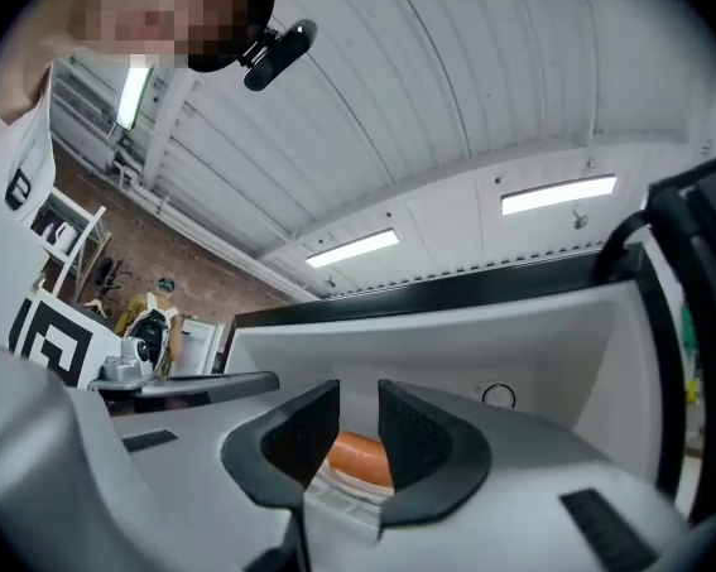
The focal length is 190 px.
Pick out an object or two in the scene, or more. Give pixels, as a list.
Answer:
- orange plate (363, 453)

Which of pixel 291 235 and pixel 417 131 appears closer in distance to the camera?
pixel 417 131

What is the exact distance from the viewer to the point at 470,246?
2.321m

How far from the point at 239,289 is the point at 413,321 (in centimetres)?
311.0

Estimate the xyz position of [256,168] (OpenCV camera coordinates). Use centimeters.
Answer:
(-100.3, -117.3, 160.2)

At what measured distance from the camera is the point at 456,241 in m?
2.273

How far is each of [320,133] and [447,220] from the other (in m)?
1.570

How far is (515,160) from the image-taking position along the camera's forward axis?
42.16 inches

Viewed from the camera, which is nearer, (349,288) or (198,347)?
(198,347)

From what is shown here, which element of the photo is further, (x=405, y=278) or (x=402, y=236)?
(x=405, y=278)

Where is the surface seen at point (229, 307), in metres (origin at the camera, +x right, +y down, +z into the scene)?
(-1.861, 0.307, 2.446)

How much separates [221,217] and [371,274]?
7.959 ft

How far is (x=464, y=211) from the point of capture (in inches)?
72.14

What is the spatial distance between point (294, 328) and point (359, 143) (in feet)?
5.664

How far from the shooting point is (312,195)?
1889 millimetres

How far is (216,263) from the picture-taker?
2392 mm

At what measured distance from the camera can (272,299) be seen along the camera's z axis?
308.9 cm

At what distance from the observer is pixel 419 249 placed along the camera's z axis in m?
2.489
